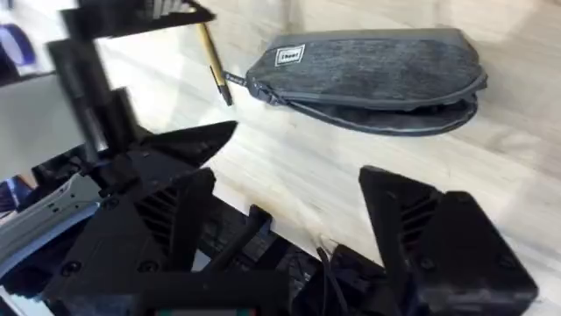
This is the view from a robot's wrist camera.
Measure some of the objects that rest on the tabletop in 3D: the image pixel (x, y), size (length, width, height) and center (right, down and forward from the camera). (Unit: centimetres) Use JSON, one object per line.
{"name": "gray pencil case", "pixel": [407, 82], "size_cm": [21.5, 7.1, 9.7], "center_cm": [7.3, -8.3, 30.9]}

